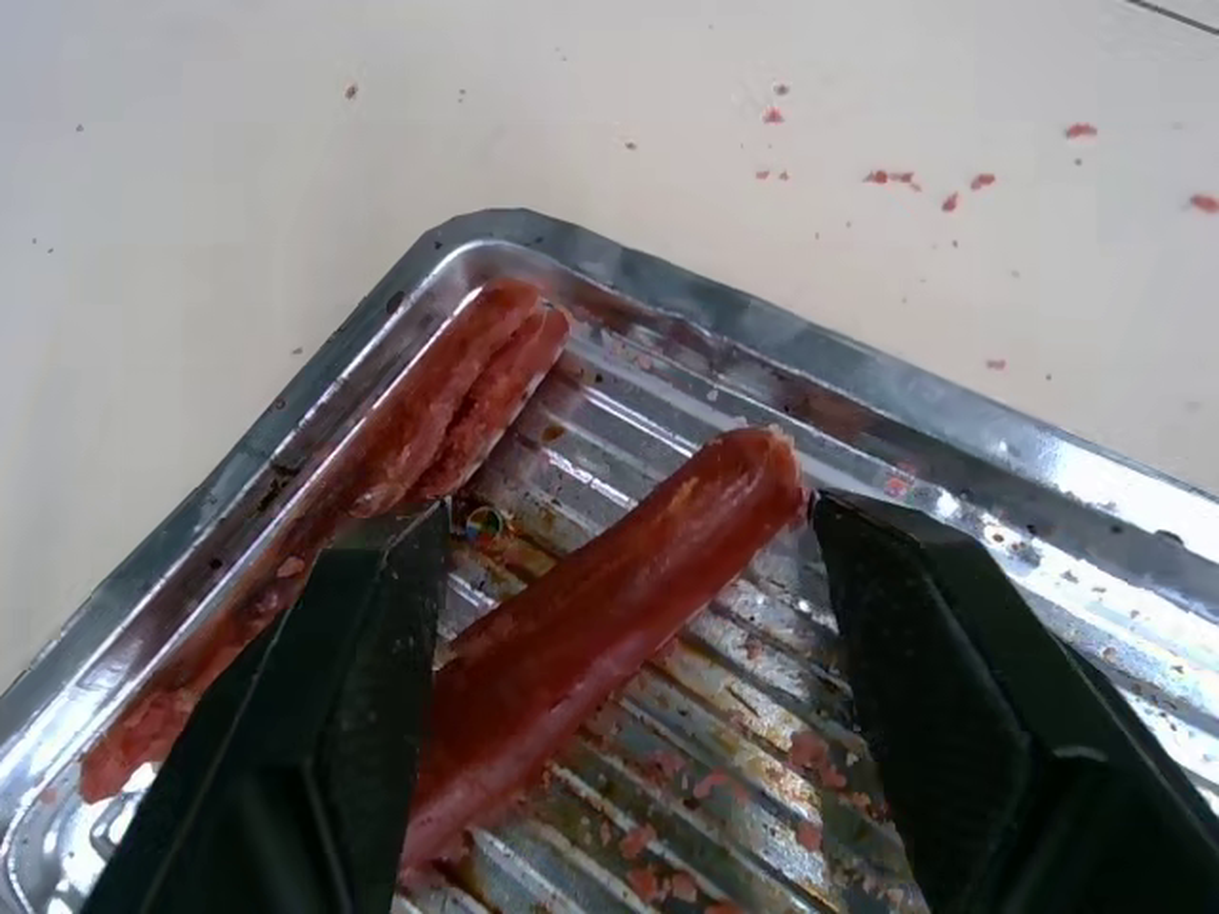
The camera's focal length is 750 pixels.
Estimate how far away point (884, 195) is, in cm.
14.8
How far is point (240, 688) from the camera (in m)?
0.064
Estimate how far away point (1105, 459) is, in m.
0.101
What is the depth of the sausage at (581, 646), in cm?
10.2
